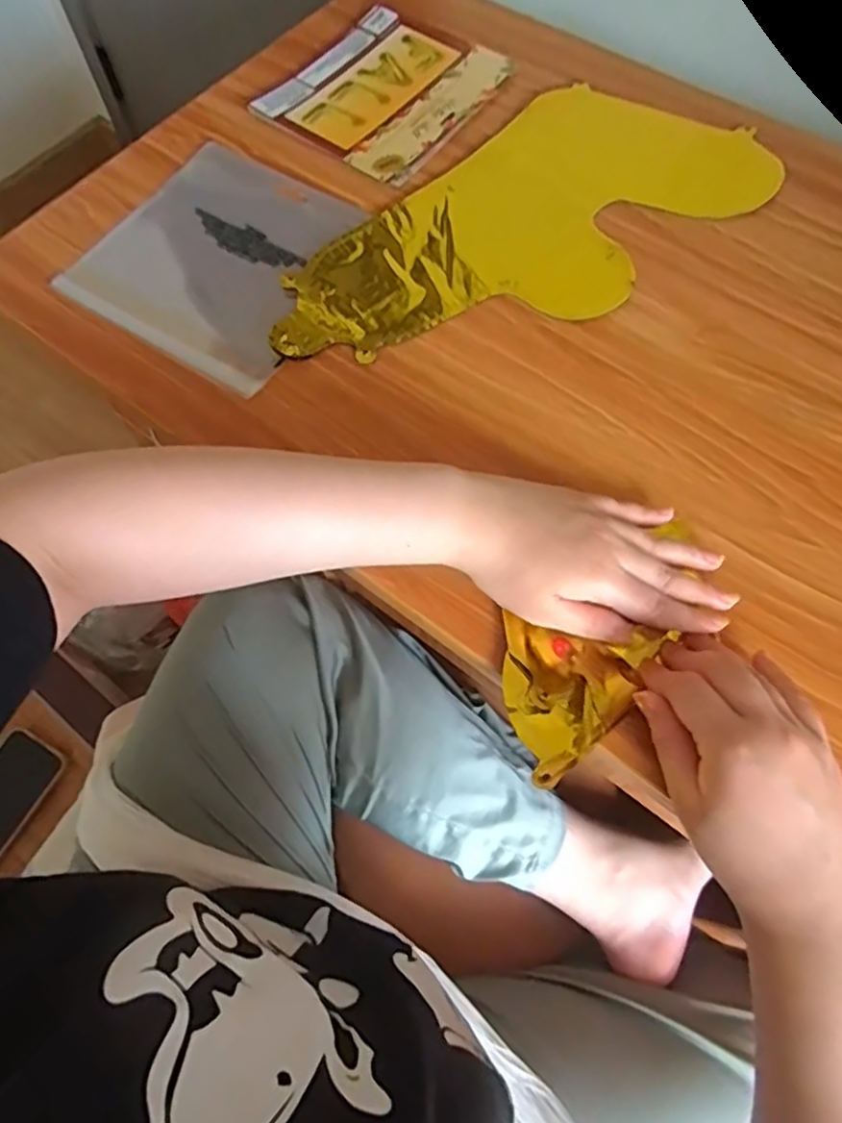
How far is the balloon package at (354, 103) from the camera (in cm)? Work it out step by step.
Edges: (250, 106), (509, 63)
Actual size ≈ 23.8 cm
Apparent size = √((509 − 250)² + (106 − 63)²) = 263 px
Focal length ≈ 660 px
Depth = focal length × actual size / apparent size = 660 × 23.8 / 263 = 59.7 cm
